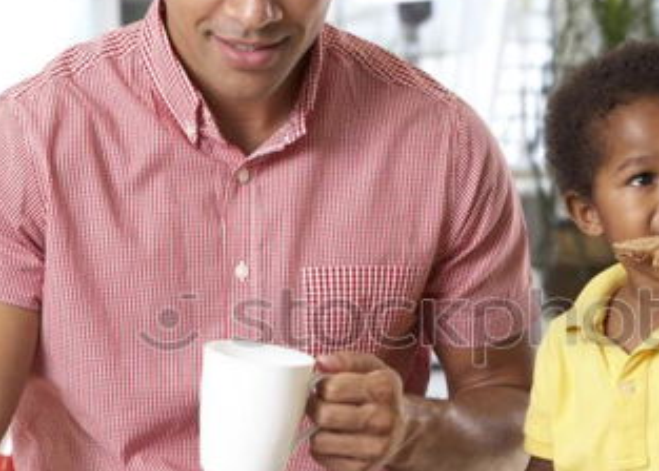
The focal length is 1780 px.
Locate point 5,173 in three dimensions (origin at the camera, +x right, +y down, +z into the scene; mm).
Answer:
(-351, -67, 1968)

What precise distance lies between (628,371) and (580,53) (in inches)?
257

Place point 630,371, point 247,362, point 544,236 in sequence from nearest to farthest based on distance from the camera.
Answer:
point 247,362 < point 630,371 < point 544,236

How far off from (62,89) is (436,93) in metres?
0.44

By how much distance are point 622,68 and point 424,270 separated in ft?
1.07

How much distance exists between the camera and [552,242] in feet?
28.3

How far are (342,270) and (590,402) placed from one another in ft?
1.12

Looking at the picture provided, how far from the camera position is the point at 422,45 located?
10.3 meters

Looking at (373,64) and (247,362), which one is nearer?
(247,362)

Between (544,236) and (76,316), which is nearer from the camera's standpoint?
(76,316)

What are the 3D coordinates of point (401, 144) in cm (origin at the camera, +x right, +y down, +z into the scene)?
(8, -11, 209)

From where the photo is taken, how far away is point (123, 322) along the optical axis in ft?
6.44

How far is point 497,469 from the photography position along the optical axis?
2.04 metres

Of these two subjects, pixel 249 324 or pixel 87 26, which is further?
pixel 87 26

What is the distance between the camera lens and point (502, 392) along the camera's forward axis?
2.09 metres

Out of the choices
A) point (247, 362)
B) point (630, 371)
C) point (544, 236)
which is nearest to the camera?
point (247, 362)

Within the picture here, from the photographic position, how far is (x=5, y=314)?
76.1 inches

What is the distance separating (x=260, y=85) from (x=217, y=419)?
53 cm

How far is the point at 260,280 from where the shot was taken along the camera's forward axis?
1992 millimetres

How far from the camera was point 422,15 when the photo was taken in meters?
10.2

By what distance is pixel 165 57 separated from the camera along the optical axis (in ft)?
6.60

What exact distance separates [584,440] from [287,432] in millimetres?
420

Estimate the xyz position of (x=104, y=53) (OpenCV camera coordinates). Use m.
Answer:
(-0.26, -0.21, 2.07)
